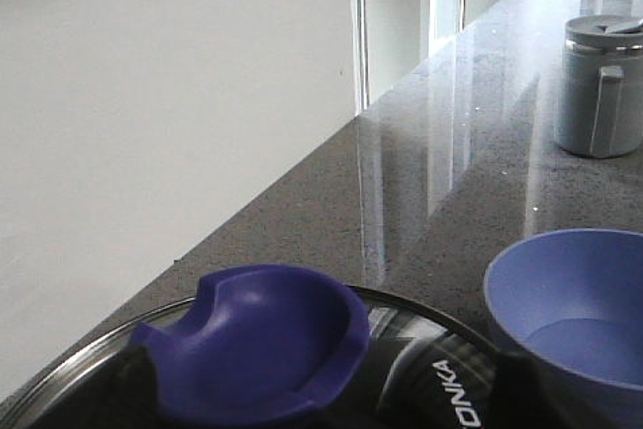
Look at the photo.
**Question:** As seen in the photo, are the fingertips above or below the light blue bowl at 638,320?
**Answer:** below

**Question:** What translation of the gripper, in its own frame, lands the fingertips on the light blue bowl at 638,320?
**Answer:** 20.4 cm to the right, 14.7 cm down, 27.6 cm forward

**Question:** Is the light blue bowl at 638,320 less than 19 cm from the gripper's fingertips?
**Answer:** no

